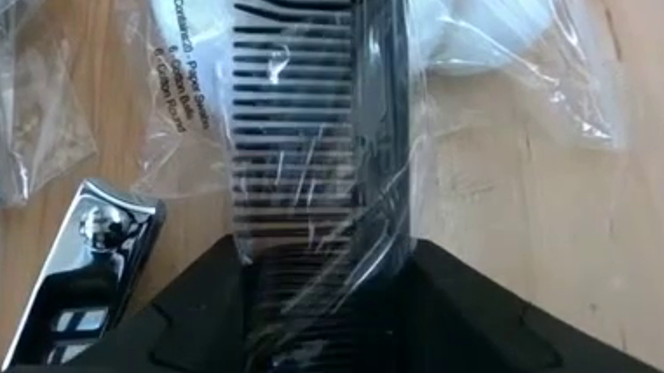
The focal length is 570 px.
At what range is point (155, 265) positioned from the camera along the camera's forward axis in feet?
0.341

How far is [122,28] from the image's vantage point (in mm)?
112

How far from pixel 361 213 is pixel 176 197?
1.51 inches

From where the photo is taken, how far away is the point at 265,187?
0.087 meters

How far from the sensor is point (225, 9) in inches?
3.46

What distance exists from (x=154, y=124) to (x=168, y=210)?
17mm

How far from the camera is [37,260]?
101 millimetres

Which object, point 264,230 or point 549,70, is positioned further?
point 549,70

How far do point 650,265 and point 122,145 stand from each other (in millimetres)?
105

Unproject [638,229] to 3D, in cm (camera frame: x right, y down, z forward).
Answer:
(5.9, 0.8, 11.9)

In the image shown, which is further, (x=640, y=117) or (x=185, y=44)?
(x=640, y=117)

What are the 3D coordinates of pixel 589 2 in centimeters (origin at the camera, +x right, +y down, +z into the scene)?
(5.5, -4.0, 12.8)

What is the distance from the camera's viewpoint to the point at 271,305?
8.8 cm

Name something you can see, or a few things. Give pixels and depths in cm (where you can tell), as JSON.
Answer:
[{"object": "clear-wrapped black comb", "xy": [319, 89]}, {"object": "nail clipper", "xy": [79, 281], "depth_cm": 9.1}]

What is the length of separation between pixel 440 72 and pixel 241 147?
0.150 feet

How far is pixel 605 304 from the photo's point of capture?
0.115 m

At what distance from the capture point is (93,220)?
3.61 inches

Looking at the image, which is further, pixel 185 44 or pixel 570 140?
pixel 570 140
